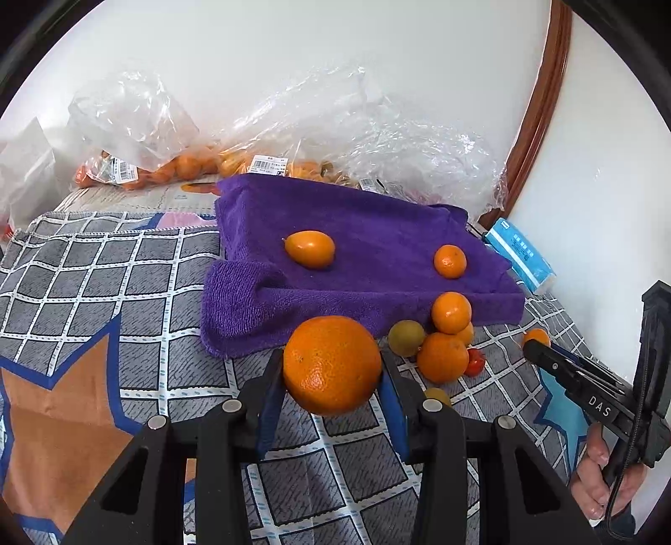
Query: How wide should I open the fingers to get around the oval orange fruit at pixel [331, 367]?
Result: Approx. 1.5 in.
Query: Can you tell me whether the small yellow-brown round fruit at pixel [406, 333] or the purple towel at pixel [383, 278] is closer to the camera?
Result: The small yellow-brown round fruit.
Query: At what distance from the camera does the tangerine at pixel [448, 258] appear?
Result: Approx. 10.9 in.
